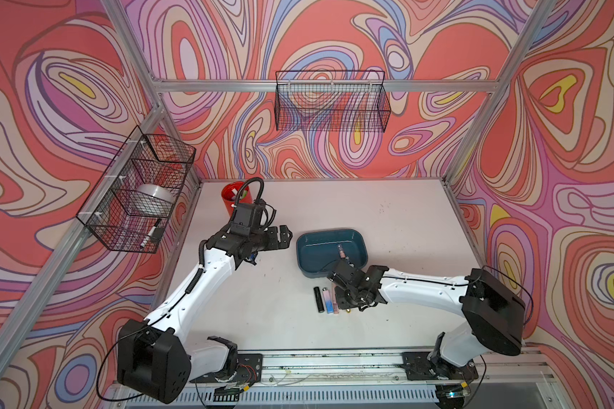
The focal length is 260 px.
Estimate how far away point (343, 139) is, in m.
1.110
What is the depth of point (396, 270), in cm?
59.7
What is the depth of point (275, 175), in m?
1.252
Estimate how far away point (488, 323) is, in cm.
42.8
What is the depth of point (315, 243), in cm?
100.1
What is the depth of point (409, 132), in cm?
108.0
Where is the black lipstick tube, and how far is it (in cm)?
(319, 302), 85.8 cm
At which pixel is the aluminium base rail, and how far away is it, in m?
(412, 372), 0.718 m
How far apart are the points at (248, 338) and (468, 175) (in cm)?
106.7
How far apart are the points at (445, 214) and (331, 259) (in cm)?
54.6
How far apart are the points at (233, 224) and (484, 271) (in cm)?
52.1
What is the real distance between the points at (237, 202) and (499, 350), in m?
0.592
